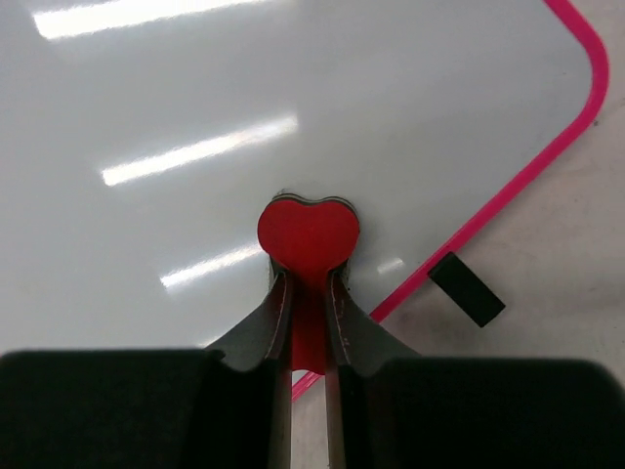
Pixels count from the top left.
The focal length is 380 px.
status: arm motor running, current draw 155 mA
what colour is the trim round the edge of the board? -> the trim is bright pink.
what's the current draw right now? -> the current draw is 155 mA.
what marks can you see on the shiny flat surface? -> bright streaks of reflected light
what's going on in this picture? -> a dark two-fingered gripper is at a red object with a notched, rounded end, over a shiny pale board with a pink edge.
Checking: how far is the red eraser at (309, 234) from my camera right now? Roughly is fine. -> 141 mm.
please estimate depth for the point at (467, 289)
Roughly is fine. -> Around 141 mm.
